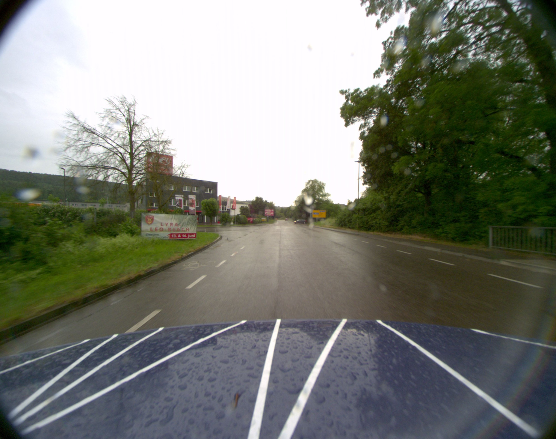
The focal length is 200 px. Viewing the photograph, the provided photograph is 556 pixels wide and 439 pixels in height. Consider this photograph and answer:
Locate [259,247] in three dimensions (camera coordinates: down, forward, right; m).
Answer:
(1.53, 11.41, -1.17)

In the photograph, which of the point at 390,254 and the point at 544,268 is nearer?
the point at 544,268

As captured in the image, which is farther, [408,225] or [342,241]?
[408,225]

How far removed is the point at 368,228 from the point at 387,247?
11549 millimetres

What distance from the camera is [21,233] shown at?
6306 mm

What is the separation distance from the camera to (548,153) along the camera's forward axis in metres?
6.81

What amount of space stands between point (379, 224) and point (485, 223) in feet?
33.2

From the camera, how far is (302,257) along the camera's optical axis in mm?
8343

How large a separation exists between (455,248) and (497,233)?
1.84 meters

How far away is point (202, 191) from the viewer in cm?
5496

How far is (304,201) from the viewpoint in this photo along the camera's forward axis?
70431mm

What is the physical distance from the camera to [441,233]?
11.7 meters

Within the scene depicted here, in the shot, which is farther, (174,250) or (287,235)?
(287,235)

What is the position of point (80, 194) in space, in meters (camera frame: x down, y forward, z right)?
(-1.70, 12.14, -12.37)

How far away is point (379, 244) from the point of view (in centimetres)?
1189

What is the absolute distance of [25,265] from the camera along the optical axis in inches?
250

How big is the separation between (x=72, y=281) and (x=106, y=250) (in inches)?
144

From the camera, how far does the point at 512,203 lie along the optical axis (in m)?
8.00

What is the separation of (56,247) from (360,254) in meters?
12.5

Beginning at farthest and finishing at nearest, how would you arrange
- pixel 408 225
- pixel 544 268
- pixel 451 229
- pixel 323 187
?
pixel 323 187 → pixel 408 225 → pixel 451 229 → pixel 544 268

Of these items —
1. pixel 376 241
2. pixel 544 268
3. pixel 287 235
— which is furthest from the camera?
pixel 287 235

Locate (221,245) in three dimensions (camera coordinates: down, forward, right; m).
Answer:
(1.55, 12.51, -3.67)

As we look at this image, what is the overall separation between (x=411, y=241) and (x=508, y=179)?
5103mm
